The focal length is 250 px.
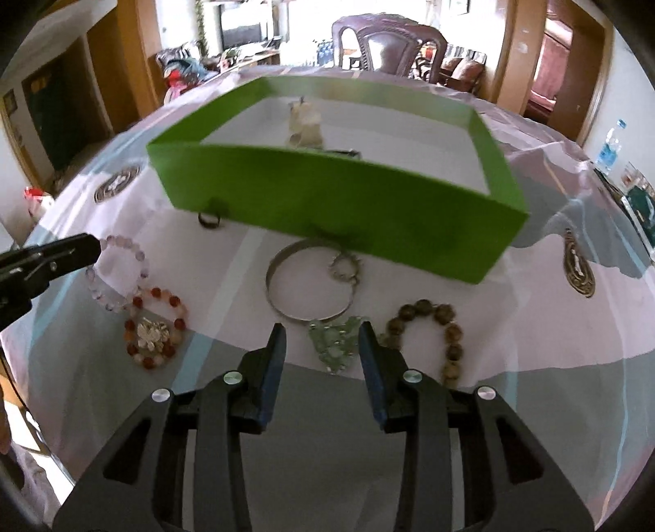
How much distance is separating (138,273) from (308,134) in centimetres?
19.4

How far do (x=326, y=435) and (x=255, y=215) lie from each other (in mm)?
155

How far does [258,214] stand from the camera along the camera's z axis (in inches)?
7.12

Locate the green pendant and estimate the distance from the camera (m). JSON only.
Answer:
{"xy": [336, 342], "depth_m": 0.137}

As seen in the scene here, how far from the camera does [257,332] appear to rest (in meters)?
0.146

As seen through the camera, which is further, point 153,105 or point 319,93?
point 153,105

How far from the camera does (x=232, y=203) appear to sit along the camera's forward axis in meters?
0.179

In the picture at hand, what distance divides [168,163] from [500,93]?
7.711 ft

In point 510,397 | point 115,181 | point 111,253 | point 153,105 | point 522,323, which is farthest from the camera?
point 153,105

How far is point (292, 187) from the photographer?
0.147m

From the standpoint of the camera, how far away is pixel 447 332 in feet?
0.459

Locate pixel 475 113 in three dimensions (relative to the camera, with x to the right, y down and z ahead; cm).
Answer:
(17.1, -17.2, 20.8)

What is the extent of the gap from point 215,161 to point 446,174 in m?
0.225

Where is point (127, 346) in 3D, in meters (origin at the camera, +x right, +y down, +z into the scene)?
(-0.140, 0.057, 0.132)

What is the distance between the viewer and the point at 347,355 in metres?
0.134

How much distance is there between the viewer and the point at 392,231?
15.0 cm

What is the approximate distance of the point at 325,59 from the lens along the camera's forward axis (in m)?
3.555

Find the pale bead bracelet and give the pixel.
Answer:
(117, 274)

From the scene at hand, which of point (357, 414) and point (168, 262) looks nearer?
point (357, 414)
